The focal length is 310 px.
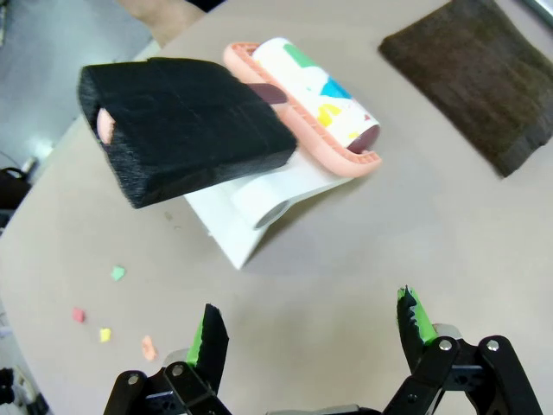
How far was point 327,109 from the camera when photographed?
188 mm

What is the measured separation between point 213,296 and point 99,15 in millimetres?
1677

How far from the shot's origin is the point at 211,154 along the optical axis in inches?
4.46

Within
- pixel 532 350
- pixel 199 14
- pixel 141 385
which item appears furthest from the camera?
pixel 199 14

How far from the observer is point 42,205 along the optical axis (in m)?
0.295

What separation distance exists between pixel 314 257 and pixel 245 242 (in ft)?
0.192

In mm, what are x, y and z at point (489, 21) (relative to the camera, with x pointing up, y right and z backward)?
(212, 217, -225)

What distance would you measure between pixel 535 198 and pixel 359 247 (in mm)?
172

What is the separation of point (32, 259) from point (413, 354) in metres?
0.399

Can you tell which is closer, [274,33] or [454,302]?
[454,302]

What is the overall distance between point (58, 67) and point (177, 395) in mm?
1731

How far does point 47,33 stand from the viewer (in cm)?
119.1

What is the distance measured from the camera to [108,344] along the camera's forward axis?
0.261 m

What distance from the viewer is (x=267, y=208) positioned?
0.504 feet

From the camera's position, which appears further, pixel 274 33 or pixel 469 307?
pixel 274 33

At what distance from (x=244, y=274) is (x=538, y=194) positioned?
0.889 feet

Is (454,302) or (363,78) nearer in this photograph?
(454,302)

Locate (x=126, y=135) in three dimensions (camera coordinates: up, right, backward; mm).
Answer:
(31, -55, -98)

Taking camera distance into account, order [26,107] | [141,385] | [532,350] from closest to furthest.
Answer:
[141,385]
[532,350]
[26,107]

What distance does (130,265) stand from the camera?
0.869 feet

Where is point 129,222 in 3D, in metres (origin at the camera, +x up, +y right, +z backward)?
(0.001, -0.144, -0.270)

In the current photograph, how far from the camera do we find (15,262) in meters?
0.297

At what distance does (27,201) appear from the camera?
302 millimetres
